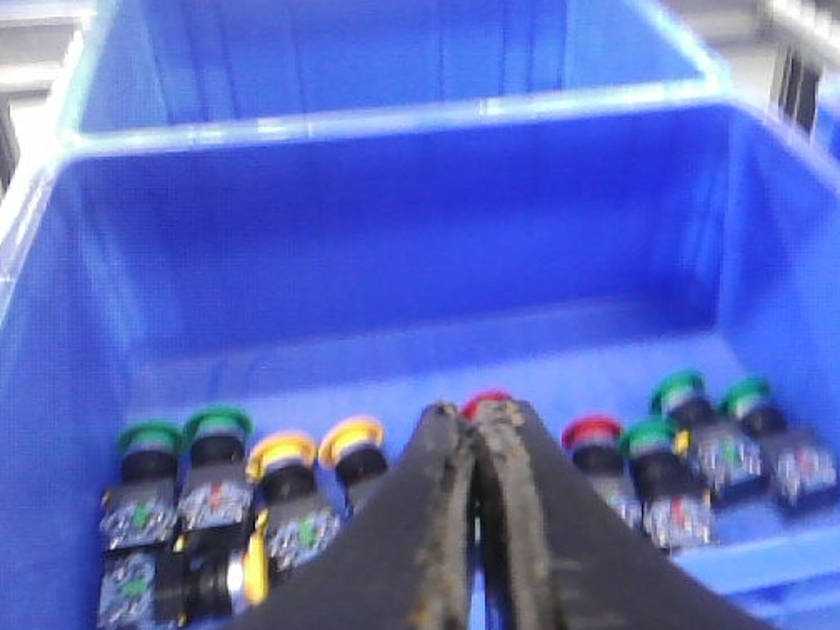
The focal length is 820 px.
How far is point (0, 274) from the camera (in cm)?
36.4
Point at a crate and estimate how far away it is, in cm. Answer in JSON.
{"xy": [214, 49], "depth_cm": 72.4}
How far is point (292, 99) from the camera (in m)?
0.758
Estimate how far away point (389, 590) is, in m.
0.067
